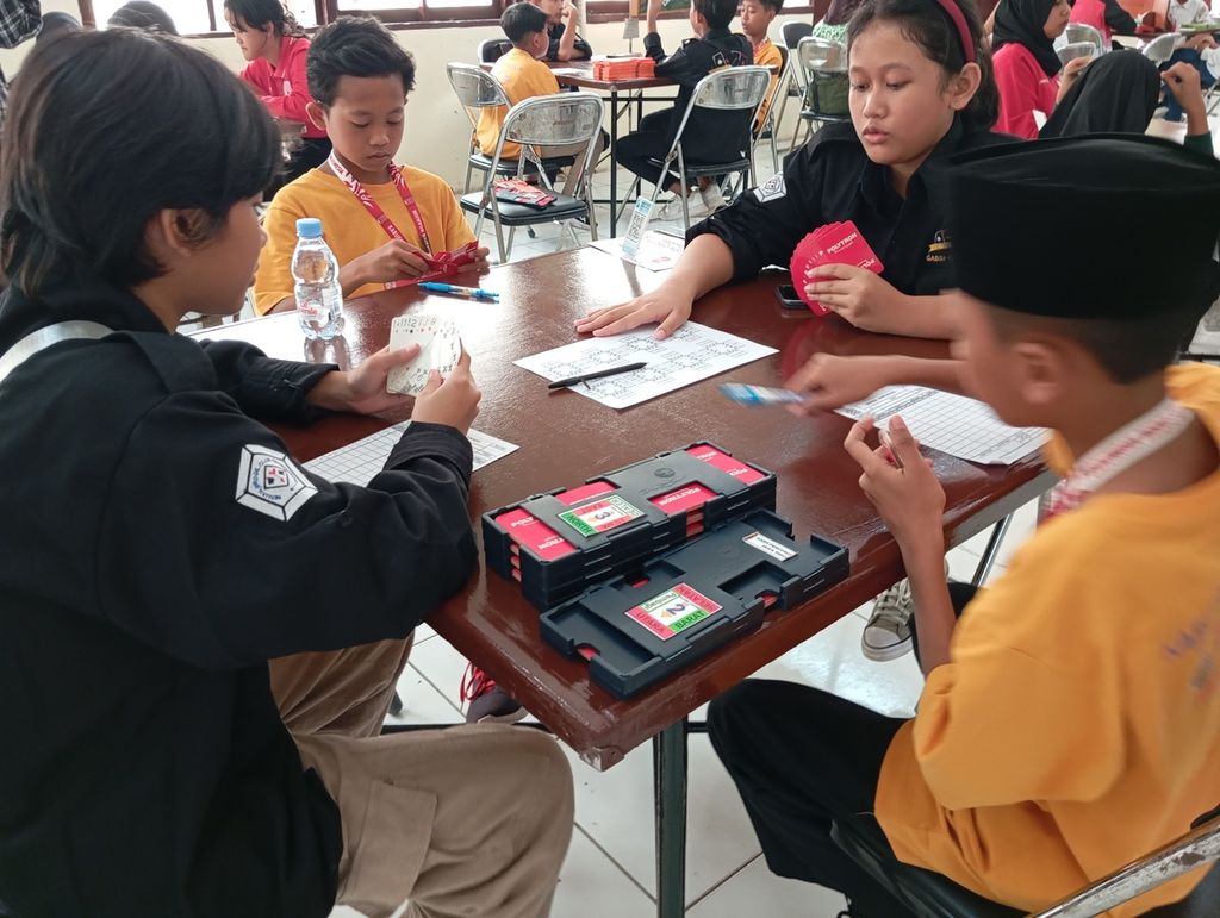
In the depth comparison of the black trousers at x=808, y=774 and the printed grid paper at x=660, y=358, the closer one is the black trousers.
Between the black pen at x=596, y=374 and the red lanyard at x=1119, y=454, the one that comes first in depth is the red lanyard.
The distance from the black pen at x=596, y=374 to the black trousers at x=808, y=774 is 0.5 m.
Measured along its longest side, the printed grid paper at x=660, y=358 is about 0.3 m.
